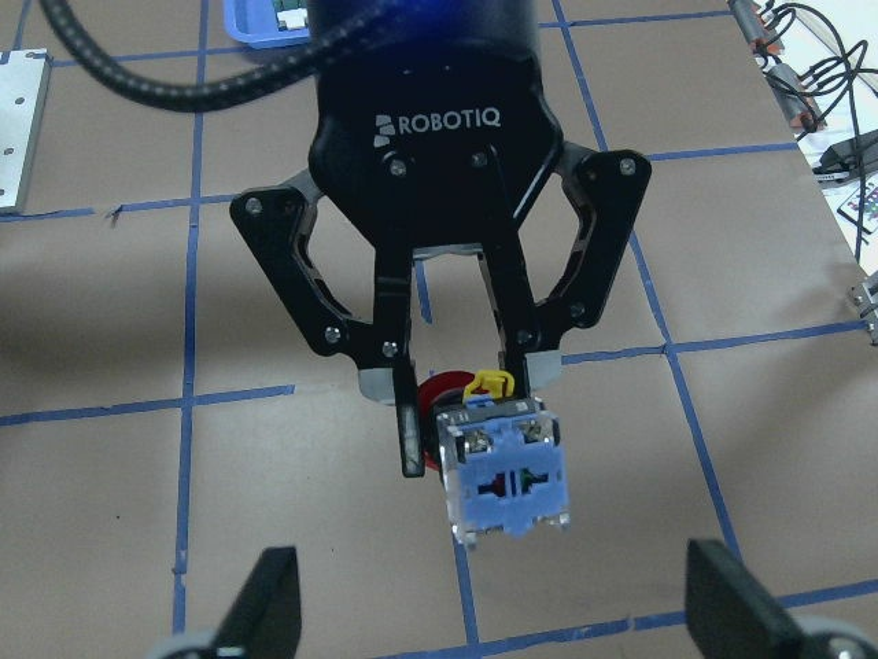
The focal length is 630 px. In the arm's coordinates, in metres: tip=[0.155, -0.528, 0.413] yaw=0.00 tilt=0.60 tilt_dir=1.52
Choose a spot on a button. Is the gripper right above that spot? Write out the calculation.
Button: pixel (511, 478)
Going straight down, the gripper lands at: (446, 644)
Offset right in the picture ≈ 0.008 m
Offset up in the picture ≈ 0.024 m
Picture right, in the arm's axes = (cos(yaw), sin(yaw)) = (cos(0.00), sin(0.00)) = (1.000, 0.000)
Picture up, in the arm's axes = (-sin(yaw), cos(yaw)) = (0.000, 1.000)
Move = offset right · picture right + offset up · picture up = 0.008 · (1.000, 0.000) + 0.024 · (0.000, 1.000) = (0.008, 0.024) m
Target = tip + move = (0.155, -0.528) + (0.008, 0.024) = (0.163, -0.504) m
Length of the move = √(0.008² + 0.024²) = 0.025 m
Lined up (within 0.02 m)? 0.025 ≥ 0.02, so no
